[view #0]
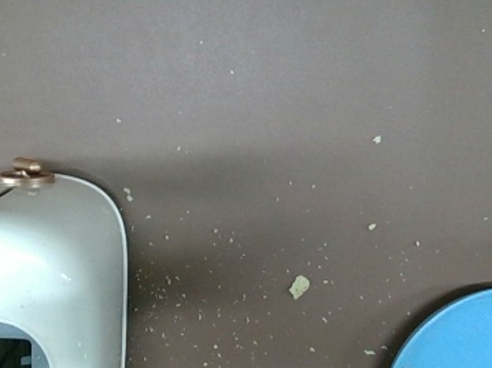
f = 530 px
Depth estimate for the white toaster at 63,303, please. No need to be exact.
25 cm

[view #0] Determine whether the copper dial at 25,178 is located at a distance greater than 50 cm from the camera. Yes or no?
no

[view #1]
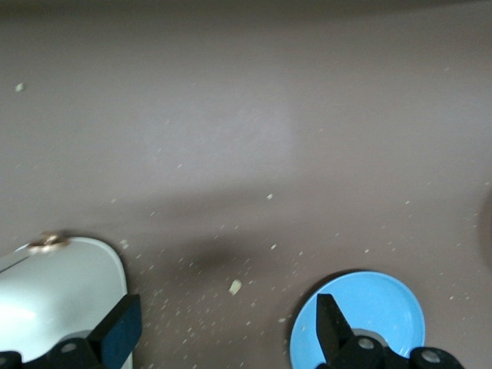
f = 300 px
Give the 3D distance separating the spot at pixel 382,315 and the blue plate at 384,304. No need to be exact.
2 cm

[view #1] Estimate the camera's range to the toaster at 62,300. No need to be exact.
24 cm

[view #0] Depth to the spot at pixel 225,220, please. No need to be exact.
42 cm

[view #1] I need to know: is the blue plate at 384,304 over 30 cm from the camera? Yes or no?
yes

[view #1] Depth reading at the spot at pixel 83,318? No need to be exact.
26 cm

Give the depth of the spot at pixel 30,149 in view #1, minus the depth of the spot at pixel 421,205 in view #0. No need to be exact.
-8 cm

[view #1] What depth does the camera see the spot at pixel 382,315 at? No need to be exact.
44 cm

